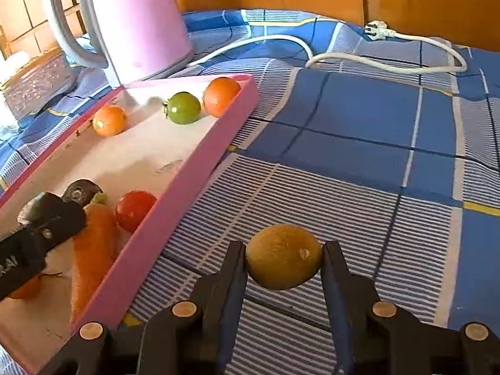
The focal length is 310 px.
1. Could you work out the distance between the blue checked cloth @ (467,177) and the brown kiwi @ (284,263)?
Roughly 17.0 cm in a straight line.
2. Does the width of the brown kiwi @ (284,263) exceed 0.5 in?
yes
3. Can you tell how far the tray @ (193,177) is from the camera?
It's about 20.7 cm away.
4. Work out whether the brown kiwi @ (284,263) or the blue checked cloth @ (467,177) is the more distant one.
the blue checked cloth
